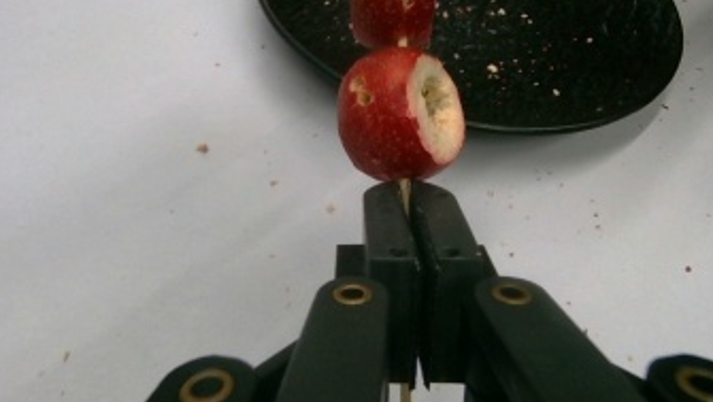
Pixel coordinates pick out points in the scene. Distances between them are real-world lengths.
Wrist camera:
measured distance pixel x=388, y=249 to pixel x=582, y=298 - 11 cm
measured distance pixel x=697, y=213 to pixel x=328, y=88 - 16 cm
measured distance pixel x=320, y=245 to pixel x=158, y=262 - 5 cm
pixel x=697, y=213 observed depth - 19 cm
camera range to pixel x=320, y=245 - 16 cm
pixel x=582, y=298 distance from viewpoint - 16 cm
